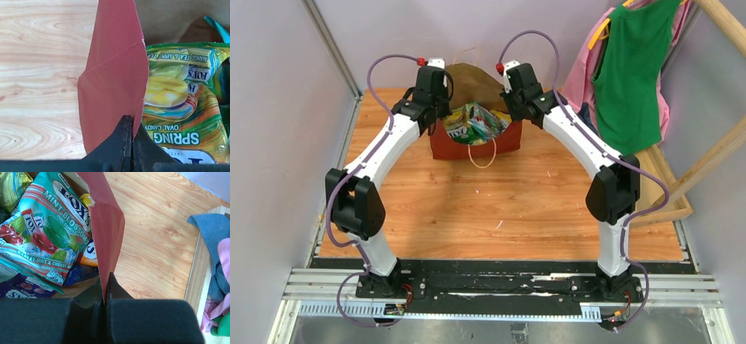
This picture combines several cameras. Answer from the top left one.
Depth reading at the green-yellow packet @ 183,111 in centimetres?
Looks like 20.3 cm.
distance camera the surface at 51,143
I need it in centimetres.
The depth is 35.8 cm.
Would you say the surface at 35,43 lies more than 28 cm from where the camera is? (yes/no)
yes
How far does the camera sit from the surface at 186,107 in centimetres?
About 20.3 cm from the camera.
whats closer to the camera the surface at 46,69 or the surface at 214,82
The nearer one is the surface at 214,82.
